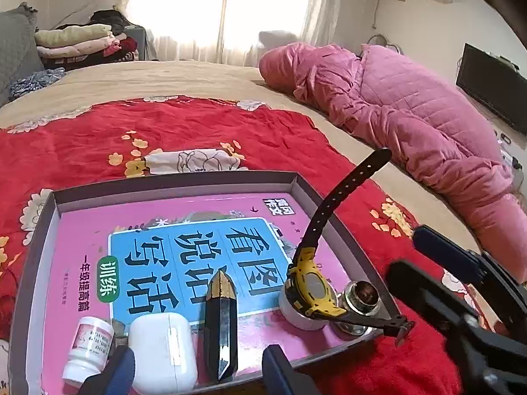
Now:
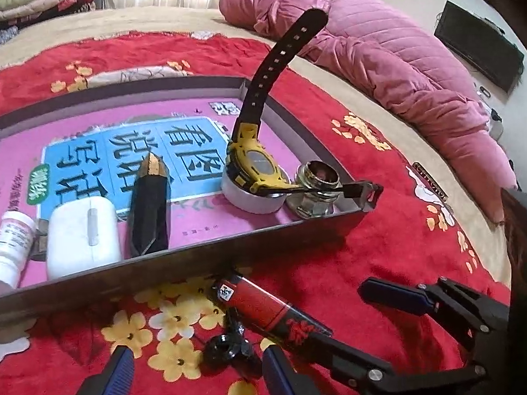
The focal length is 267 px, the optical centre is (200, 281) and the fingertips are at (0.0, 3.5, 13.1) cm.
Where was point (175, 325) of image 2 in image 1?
out of view
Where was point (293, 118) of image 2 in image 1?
[344, 229]
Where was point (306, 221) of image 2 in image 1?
[350, 345]
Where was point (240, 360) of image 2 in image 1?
out of view
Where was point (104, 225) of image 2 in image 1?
[184, 346]
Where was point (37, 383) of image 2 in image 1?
out of view
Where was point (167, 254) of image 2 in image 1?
[239, 383]
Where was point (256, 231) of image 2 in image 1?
[310, 359]
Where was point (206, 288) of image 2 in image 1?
out of view
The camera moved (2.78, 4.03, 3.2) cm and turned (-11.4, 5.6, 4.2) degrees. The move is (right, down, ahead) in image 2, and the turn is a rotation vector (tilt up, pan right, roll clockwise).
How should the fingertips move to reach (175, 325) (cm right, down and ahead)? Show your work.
In image 1: out of view, so can't triangulate
Depth by eye: about 15.2 cm
Right of the camera = (x - centre x) * depth / focal length = (175 - 200) * 15.2 / 267 = -1.4 cm
Down from the camera = (y - centre y) * depth / focal length = (325 - 281) * 15.2 / 267 = 2.5 cm
From the fingertips = (right, down, depth) - fingertips = (-1.4, 2.5, 15.2) - (0.0, 3.5, 13.1) = (-1.4, -1.0, 2.1) cm
Between the fingers? no
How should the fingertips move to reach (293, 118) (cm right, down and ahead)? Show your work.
In image 1: (344, 229)
Lens distortion: too large to triangulate
Depth by eye: about 21.5 cm
Right of the camera: about 9.1 cm
Down from the camera: about -15.9 cm
From the fingertips = (right, down, depth) - fingertips = (9.1, -15.9, 21.5) - (0.0, 3.5, 13.1) = (9.1, -19.4, 8.4) cm
Between the fingers? no
